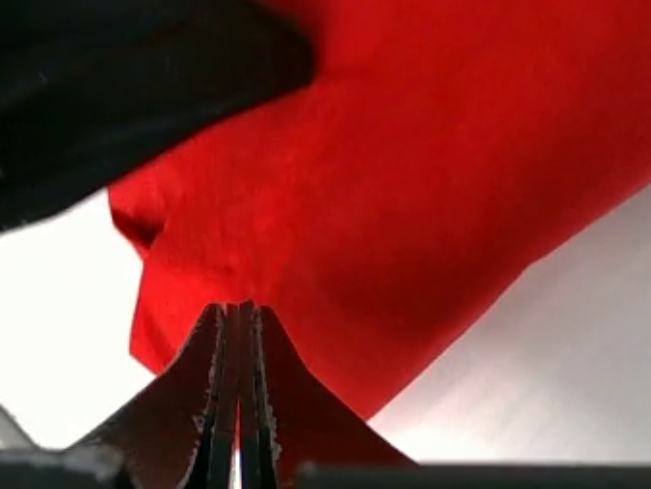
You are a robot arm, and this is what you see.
d(the spot at pixel (441,223), the spot at pixel (20,373)) (cm) = 18.1
measured distance the spot at pixel (528,256) to the spot at pixel (507,451) (cm) = 4.8
sensor-to-spot at pixel (22,354) distance (cm) = 26.2
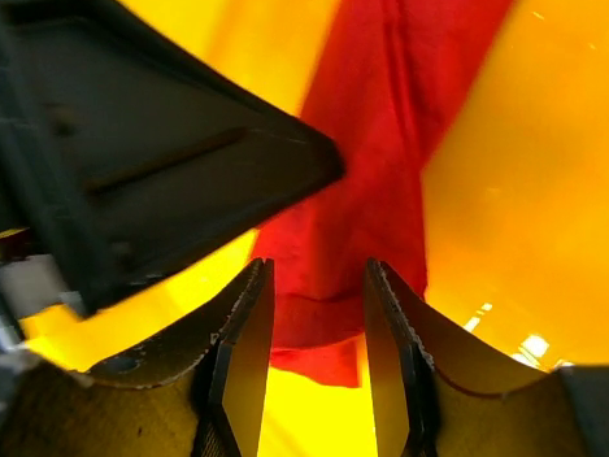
d(the spot at pixel (362,187), the spot at pixel (377,130)) (cm) = 1.9
measured distance the spot at pixel (574,233) to the spot at pixel (325,343) (cm) = 8.5
sensor-to-spot at pixel (573,18) distance (cm) = 13.2
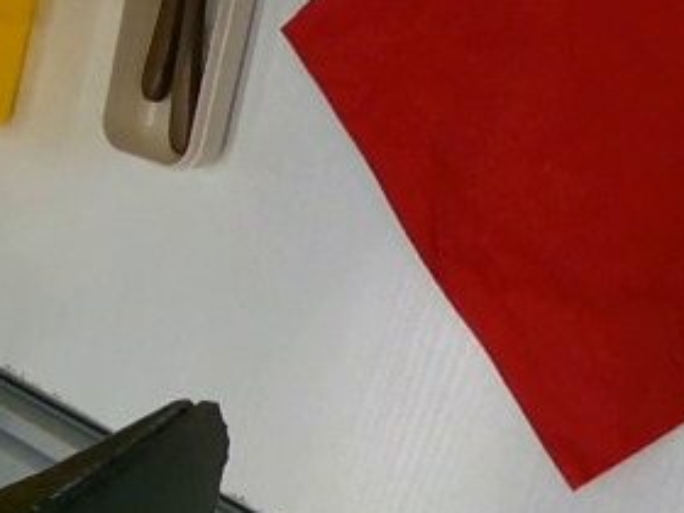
d(the spot at pixel (646,428), the spot at pixel (599,418)) (cm) = 1.6
measured distance the spot at pixel (272,216) to the spot at pixel (352,274) (cm) = 4.3
sensor-to-spot at pixel (599,418) distance (cm) = 30.8
